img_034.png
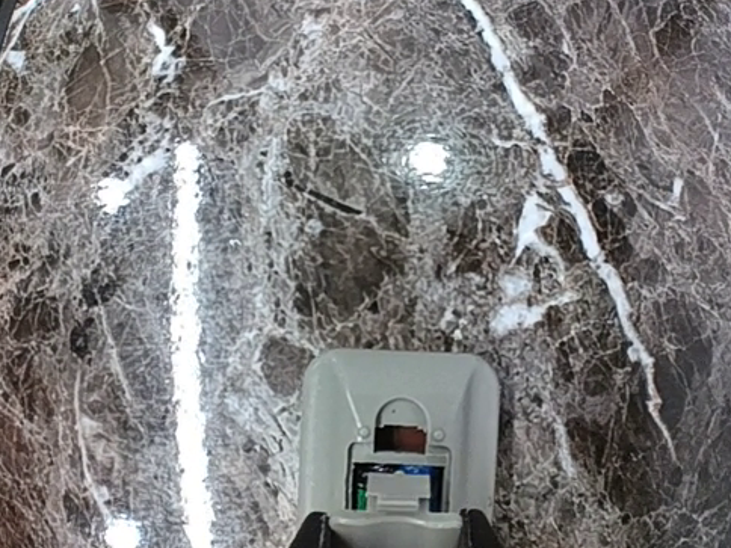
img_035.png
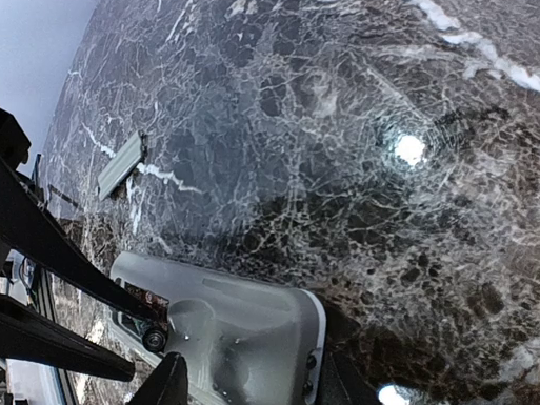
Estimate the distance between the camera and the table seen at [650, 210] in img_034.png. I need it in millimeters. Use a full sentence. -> The table seen at [650, 210] in img_034.png is at a depth of 148 mm.
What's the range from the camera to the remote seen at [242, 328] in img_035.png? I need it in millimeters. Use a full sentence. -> The camera sees the remote seen at [242, 328] in img_035.png at a depth of 102 mm.
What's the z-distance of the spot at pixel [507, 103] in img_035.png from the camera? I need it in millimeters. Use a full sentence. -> The camera's distance to the spot at pixel [507, 103] in img_035.png comes out to 75 mm.
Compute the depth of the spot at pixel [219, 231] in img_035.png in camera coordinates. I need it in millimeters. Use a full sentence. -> The distance from the camera to the spot at pixel [219, 231] in img_035.png is 147 mm.
